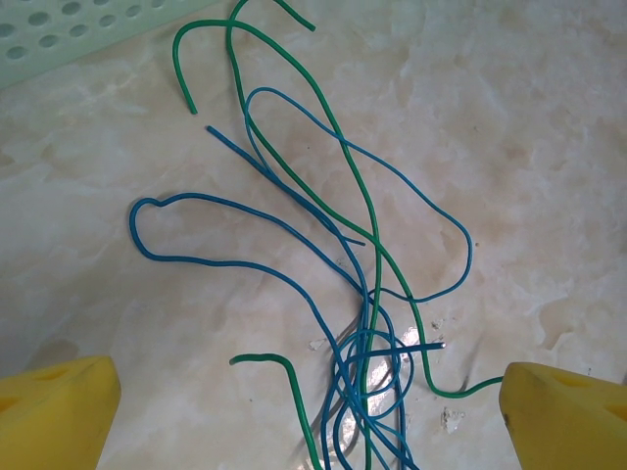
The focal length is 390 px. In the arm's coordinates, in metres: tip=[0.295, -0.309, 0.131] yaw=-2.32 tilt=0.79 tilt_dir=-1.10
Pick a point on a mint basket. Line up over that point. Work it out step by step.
Mint basket: at (59, 29)
Where the gripper would land: (234, 362)
Offset right in the image ≈ -0.098 m
Offset up in the image ≈ 0.149 m
Image right, in the arm's axes = (cos(yaw), sin(yaw)) = (cos(-2.32), sin(-2.32)) = (-0.681, -0.732)
Image up, in the arm's axes = (-sin(yaw), cos(yaw)) = (0.732, -0.681)
Move = offset right × image right + offset up × image up = -0.098 × (-0.681, -0.732) + 0.149 × (0.732, -0.681) = (0.176, -0.030) m
New position = tip + move = (0.295, -0.309) + (0.176, -0.030) = (0.471, -0.339) m
Distance to move = √(0.176² + (-0.030)²) = 0.179 m
Already lined up (within 0.02 m)? 0.179 ≥ 0.02, so no
